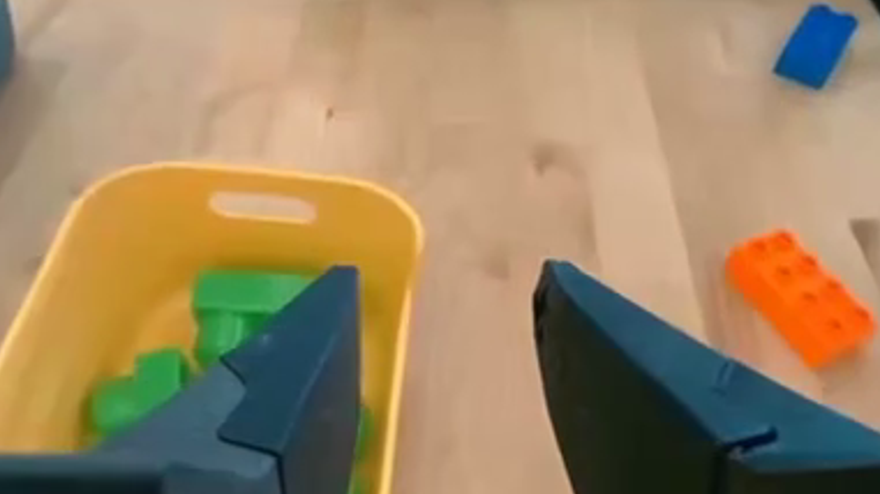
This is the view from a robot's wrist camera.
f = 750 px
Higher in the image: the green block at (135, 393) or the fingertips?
The fingertips.
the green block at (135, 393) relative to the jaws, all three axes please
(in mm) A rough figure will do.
Left 110 millimetres, then down 129 millimetres, then forward 158 millimetres.
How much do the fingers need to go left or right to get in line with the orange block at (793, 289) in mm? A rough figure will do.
Right 189 millimetres.
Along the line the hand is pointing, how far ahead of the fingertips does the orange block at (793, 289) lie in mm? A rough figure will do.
224 millimetres.
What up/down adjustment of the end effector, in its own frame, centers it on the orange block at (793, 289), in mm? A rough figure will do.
Down 117 millimetres.
